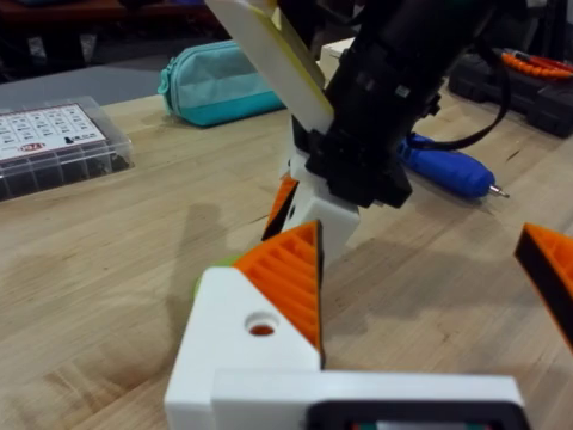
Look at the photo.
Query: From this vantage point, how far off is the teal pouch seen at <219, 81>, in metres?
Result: about 0.583 metres
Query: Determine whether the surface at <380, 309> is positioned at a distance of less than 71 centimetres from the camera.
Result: yes
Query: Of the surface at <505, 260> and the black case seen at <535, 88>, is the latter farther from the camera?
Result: yes
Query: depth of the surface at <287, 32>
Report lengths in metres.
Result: about 0.232 metres
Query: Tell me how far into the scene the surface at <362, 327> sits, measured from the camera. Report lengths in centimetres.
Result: about 34.8 centimetres
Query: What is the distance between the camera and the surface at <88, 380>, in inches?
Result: about 11.7 inches
